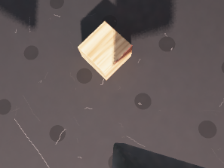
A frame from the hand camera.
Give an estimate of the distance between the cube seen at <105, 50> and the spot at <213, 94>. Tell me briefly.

89 millimeters or so.

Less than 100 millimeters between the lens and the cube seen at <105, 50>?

No

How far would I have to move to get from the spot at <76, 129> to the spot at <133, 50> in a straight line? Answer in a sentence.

They're about 77 millimeters apart.

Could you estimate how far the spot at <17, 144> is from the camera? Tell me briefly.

About 220 millimeters.

